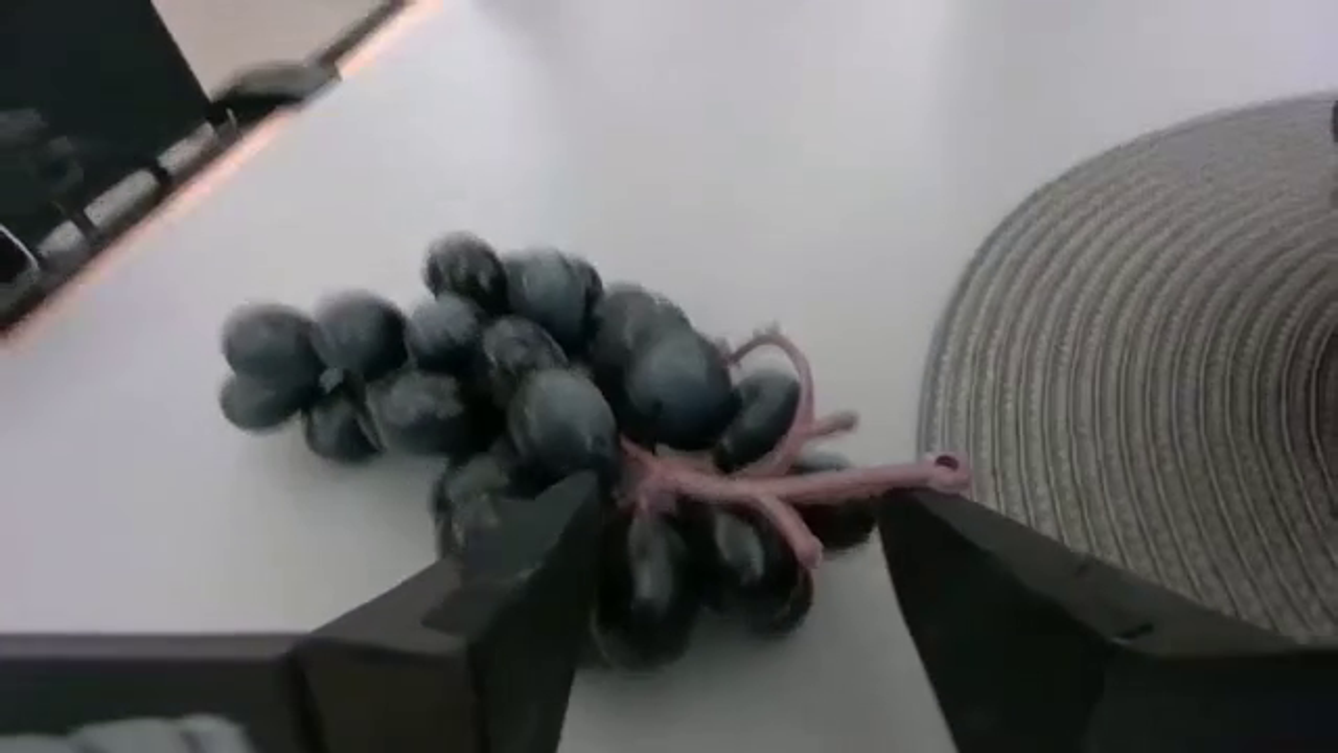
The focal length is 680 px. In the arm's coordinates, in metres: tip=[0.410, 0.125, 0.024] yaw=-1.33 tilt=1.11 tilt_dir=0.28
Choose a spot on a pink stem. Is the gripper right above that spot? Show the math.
Pink stem: pixel (805, 486)
Spot straight below the gripper: (737, 493)
Offset right in the picture ~ 0.011 m
Offset up in the picture ~ -0.001 m
Picture right, in the arm's axes = (cos(yaw), sin(yaw)) = (cos(-1.33), sin(-1.33)) = (0.238, -0.971)
Picture up, in the arm's axes = (-sin(yaw), cos(yaw)) = (0.971, 0.238)
Move = offset right * picture right + offset up * picture up = 0.011 * (0.238, -0.971) + (-0.001) * (0.971, 0.238) = (0.002, -0.011) m
New position = tip + move = (0.410, 0.125) + (0.002, -0.011) = (0.412, 0.114) m
Distance to move = sqrt(0.002**2 + (-0.011)**2) = 0.011 m
Lined up (within 0.02 m)? 0.011 < 0.02, so yes
